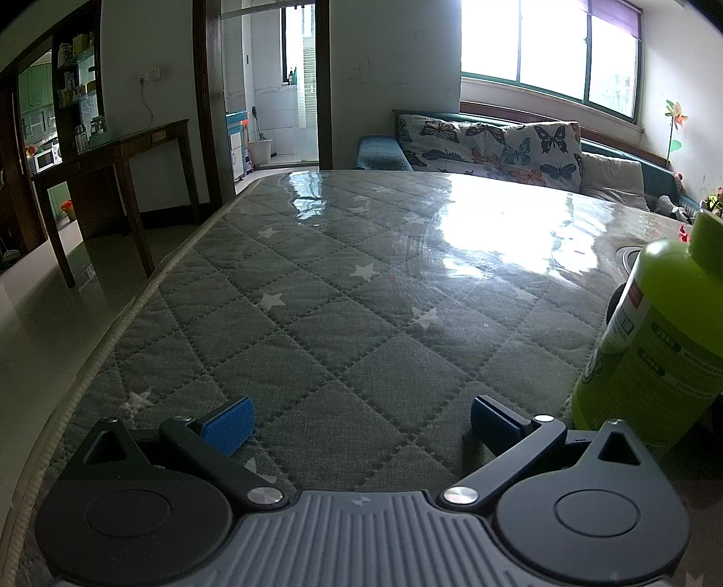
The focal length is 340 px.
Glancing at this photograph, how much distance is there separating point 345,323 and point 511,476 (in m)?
0.146

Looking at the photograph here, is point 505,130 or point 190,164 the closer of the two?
point 505,130

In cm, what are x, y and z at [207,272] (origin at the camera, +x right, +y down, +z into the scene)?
(-12.7, -3.7, 25.2)

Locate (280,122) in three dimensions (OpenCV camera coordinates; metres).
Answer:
(-0.973, -2.328, 3.408)

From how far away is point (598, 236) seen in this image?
334 millimetres

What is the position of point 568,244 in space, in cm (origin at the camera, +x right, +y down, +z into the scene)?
(22.1, -8.0, 30.6)

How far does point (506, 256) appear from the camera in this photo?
273mm

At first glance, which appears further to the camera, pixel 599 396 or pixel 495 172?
pixel 495 172

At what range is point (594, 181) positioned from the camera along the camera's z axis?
1.510 m

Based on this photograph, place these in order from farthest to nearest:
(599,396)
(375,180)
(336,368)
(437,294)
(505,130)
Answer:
(505,130), (375,180), (437,294), (336,368), (599,396)

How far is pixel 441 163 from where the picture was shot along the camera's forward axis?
4.916 ft

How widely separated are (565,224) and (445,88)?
1.670 m

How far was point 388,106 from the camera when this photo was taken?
1593mm

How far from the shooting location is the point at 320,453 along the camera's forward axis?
13.3cm

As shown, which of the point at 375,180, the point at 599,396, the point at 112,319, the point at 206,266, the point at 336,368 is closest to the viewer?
the point at 599,396

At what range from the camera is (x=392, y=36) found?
1.345m

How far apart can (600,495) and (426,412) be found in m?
0.103

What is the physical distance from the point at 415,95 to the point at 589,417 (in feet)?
6.334

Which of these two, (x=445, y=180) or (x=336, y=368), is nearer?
(x=336, y=368)

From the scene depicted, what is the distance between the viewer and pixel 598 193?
1.481m

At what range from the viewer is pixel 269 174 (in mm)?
3054

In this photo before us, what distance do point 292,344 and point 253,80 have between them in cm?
434.1

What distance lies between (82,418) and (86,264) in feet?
7.792
